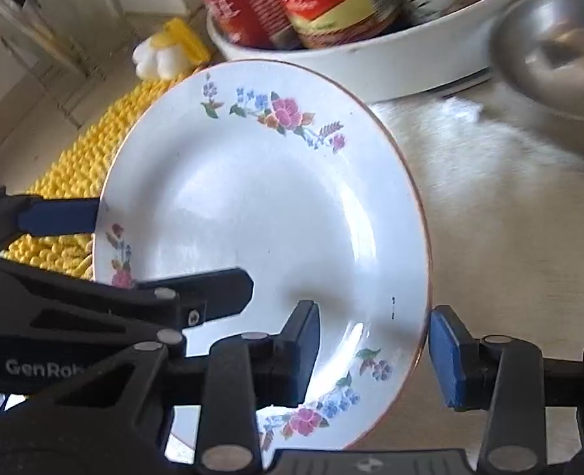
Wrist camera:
Query: Point (x=519, y=326) is how far from the camera?
[A] 3.9 in
[B] 7.2 in
[C] 13.1 in
[D] 24.1 in
Result: B
Query: In this image, is point (x=365, y=48) over 18 in away from the camera?
[A] Yes
[B] No
Result: B
Query: From the camera, how far is point (x=261, y=87)?
[A] 4.1 in
[B] 2.5 in
[C] 6.9 in
Result: C
Query: Does the gap between the lens and point (x=292, y=202) exceed 11 in?
[A] Yes
[B] No
Result: B
Query: Find the depth of point (x=44, y=11).
[A] 10.5 in
[B] 28.1 in
[C] 17.2 in
[D] 45.8 in
Result: C
